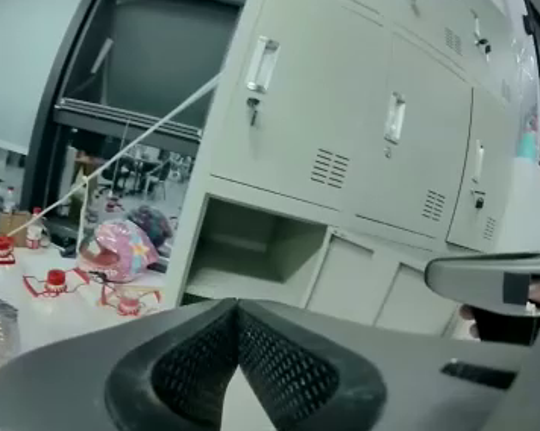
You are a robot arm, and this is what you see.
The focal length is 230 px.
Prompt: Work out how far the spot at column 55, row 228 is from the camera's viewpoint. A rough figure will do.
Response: About 0.94 m from the camera.

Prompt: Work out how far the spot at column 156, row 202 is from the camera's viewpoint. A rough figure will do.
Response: About 1.26 m from the camera.

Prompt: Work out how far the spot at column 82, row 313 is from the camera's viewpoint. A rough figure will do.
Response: About 0.56 m from the camera.

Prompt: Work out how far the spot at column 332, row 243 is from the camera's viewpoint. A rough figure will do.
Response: About 0.44 m from the camera.

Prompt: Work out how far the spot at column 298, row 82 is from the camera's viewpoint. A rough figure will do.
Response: About 0.37 m from the camera.

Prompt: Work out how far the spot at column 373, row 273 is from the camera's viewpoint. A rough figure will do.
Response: About 0.37 m from the camera.

